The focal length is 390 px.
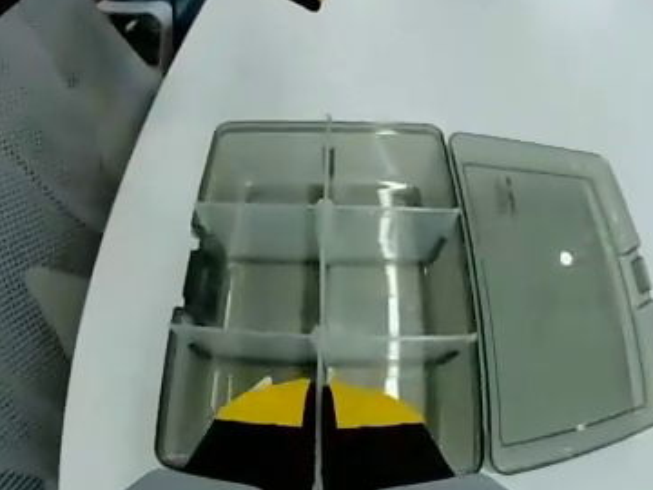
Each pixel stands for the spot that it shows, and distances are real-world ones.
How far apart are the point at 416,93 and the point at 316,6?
0.125 meters

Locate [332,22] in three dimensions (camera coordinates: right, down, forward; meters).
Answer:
(0.007, -0.202, 0.309)

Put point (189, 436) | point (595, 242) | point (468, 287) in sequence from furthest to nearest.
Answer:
point (595, 242) → point (468, 287) → point (189, 436)

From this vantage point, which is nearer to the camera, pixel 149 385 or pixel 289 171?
pixel 149 385

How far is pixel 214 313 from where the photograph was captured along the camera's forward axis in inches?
6.78

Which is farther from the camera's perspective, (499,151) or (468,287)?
(499,151)

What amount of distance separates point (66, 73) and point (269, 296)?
207 mm

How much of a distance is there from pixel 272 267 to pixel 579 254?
0.534 feet

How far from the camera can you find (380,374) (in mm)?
169

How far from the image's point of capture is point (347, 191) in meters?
0.216

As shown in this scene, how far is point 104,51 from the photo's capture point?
224mm

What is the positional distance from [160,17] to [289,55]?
2.066ft

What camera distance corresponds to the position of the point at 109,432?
153 mm

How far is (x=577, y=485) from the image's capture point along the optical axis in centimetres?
13.5

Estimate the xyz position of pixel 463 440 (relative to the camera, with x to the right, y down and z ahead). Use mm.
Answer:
(51, 73, 124)

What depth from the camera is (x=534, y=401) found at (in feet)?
0.446

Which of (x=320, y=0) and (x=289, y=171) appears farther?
(x=289, y=171)

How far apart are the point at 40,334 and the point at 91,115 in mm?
154

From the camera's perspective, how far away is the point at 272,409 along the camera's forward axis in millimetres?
93

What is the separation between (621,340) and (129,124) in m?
0.349

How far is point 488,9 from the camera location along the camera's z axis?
1.084 ft

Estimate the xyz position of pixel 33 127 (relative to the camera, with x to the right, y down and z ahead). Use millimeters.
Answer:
(-189, -71, 186)

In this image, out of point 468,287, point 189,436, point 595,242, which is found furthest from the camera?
point 595,242
